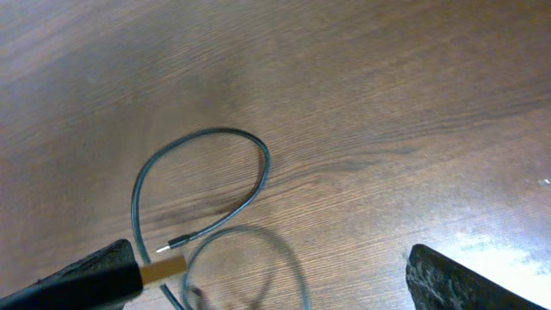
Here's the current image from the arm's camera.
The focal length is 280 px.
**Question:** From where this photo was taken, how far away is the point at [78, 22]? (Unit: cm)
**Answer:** The camera is 38.1 cm from the point at [78, 22].

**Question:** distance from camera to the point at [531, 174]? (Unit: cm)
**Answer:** Its depth is about 25.3 cm.

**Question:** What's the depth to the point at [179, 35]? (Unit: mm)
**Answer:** The point at [179, 35] sits about 345 mm away.

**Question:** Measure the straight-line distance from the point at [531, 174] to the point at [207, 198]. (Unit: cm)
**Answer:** It's about 31.9 cm.

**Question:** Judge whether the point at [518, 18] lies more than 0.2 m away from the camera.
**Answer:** yes

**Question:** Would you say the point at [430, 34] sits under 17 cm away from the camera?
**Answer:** no

